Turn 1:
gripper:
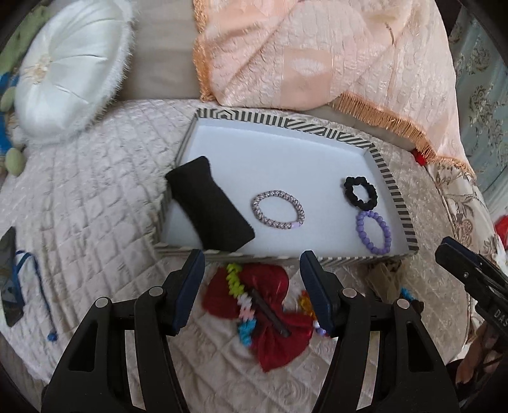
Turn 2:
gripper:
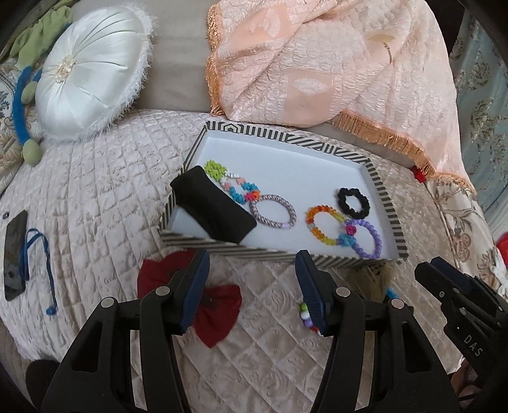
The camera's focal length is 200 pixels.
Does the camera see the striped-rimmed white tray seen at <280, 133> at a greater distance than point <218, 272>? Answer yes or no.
Yes
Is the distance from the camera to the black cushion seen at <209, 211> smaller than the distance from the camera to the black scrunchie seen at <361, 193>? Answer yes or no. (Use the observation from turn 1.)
Yes
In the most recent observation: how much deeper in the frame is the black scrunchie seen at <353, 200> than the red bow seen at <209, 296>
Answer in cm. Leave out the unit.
13.7
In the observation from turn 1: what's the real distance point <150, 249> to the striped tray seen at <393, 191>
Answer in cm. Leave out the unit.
36.0
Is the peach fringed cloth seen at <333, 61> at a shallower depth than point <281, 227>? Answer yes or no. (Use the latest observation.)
No
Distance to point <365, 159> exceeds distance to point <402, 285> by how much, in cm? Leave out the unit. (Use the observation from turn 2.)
12.7
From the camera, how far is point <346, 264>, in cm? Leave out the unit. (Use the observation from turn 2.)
21.4
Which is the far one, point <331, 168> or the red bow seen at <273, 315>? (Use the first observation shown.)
point <331, 168>
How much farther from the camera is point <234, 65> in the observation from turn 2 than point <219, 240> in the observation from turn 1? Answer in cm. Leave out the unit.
14.8
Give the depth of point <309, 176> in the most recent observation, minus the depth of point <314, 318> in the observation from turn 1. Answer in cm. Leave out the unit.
15.8
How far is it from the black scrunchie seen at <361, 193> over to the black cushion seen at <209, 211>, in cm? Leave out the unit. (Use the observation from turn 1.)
23.7
